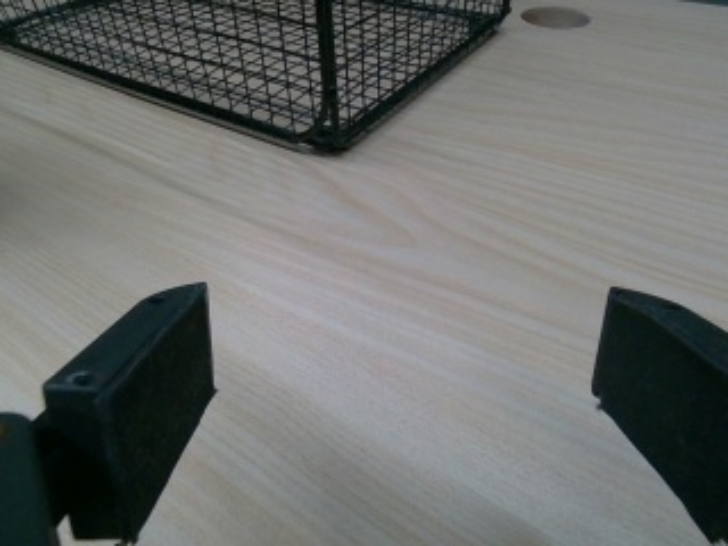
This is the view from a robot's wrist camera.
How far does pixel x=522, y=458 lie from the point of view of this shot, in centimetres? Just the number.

12.7

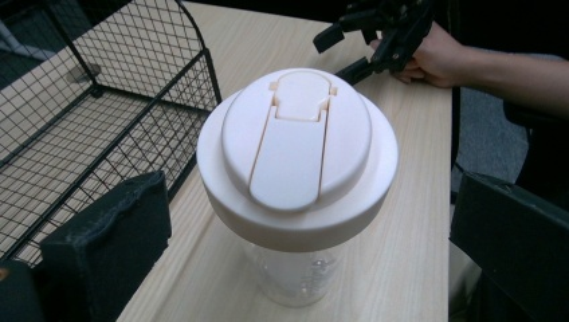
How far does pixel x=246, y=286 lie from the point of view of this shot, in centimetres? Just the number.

24.3

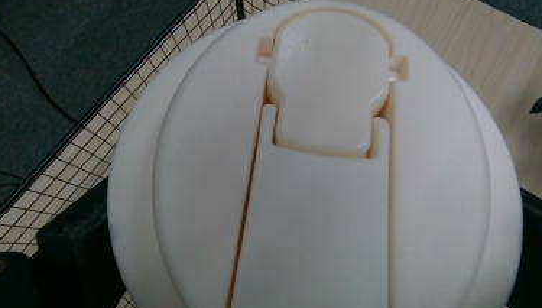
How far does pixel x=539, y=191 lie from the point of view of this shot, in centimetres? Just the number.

34.4

